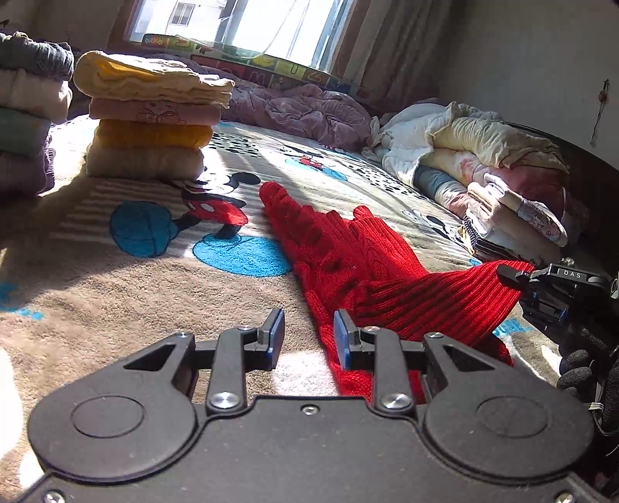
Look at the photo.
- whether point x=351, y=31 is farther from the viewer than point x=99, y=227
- yes
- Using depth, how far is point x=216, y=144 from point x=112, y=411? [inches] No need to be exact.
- 32 inches
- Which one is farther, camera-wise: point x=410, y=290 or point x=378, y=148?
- point x=378, y=148
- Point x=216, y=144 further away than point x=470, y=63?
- no
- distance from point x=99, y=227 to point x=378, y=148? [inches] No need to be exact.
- 56 inches
